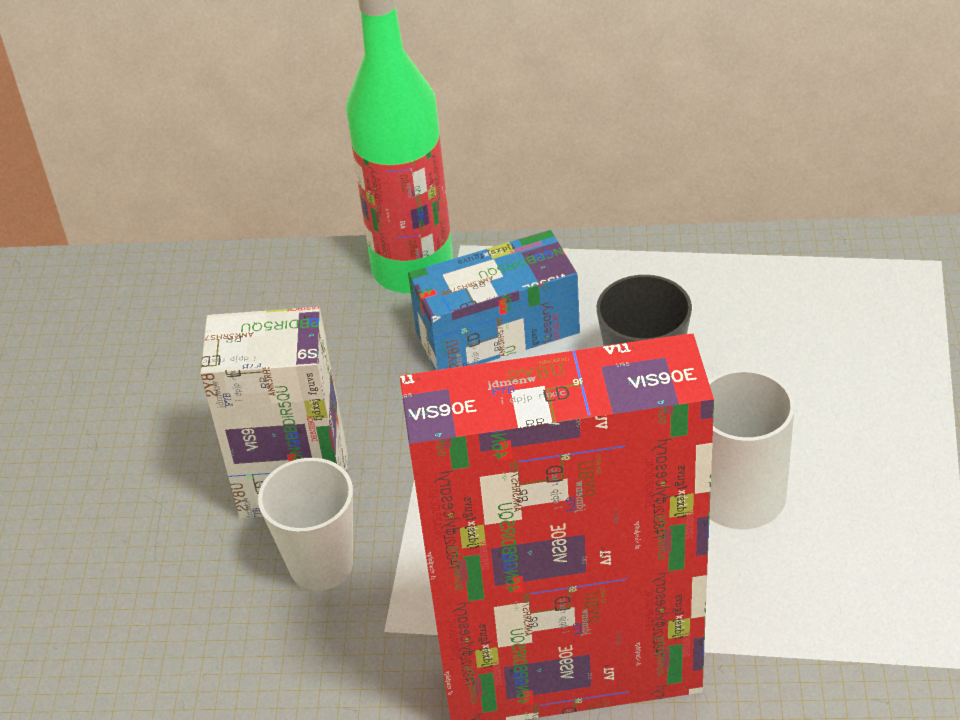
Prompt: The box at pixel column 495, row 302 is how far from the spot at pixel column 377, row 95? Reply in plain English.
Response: 0.20m or so.

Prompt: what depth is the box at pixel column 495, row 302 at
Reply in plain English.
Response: About 1.45m from the camera.

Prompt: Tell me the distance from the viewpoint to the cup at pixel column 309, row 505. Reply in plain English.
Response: Around 1.35m.

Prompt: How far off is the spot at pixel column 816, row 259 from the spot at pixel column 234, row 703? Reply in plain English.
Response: Approximately 0.66m.

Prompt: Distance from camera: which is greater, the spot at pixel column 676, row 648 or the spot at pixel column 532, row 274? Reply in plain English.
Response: The spot at pixel column 532, row 274, I'd say.

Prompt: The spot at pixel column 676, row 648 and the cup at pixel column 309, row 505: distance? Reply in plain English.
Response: 0.32m or so.

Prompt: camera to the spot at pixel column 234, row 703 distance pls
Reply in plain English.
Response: I'd say 1.28m.

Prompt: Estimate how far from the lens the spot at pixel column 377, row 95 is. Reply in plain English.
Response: The depth is 1.42m.

